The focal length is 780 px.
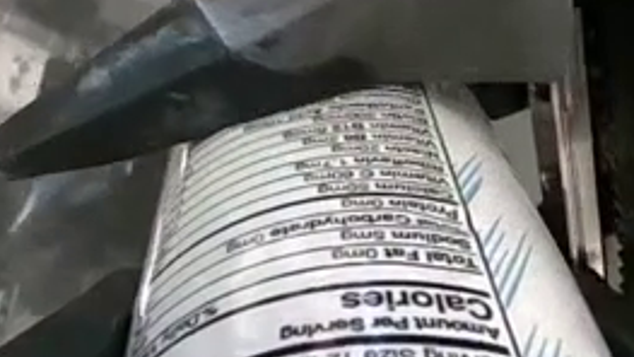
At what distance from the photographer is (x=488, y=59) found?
111 millimetres

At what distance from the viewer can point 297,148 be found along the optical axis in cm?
8.5

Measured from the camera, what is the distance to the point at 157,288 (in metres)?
0.075

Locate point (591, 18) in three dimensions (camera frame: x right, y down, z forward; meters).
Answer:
(0.043, -0.025, 0.125)

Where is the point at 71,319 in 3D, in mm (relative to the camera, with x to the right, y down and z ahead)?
(-28, 16, 86)

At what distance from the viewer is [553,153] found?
0.139 metres

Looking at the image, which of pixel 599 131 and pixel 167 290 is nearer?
pixel 167 290

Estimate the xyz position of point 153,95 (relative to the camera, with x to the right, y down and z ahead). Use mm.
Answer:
(-23, -12, 107)

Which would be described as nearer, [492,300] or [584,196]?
[492,300]

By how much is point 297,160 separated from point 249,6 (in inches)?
1.49

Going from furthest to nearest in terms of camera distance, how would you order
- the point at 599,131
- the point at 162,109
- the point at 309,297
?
the point at 599,131 > the point at 162,109 > the point at 309,297

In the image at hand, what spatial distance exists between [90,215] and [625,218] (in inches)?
9.53

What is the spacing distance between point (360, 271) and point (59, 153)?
0.067 m

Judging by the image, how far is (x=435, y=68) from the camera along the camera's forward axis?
0.110 m

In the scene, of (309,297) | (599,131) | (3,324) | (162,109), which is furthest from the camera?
(3,324)

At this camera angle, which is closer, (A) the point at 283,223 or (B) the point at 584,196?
(A) the point at 283,223

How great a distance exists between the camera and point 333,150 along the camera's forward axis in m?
0.084

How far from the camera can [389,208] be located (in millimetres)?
70

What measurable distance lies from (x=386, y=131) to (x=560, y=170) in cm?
6.3

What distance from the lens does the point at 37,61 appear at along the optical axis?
0.320 m

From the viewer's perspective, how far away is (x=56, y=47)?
1.061ft
